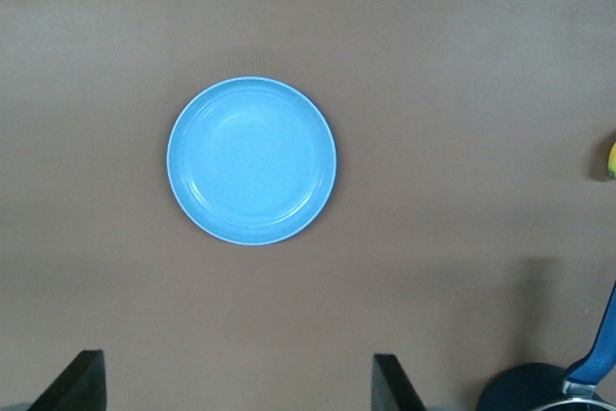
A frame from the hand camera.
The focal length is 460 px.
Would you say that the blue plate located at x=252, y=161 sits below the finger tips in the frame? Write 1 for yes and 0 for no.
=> 0
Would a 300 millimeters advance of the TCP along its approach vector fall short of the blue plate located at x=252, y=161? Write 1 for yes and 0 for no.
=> 1
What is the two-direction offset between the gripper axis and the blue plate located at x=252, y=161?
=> 10 millimeters left / 60 millimeters up
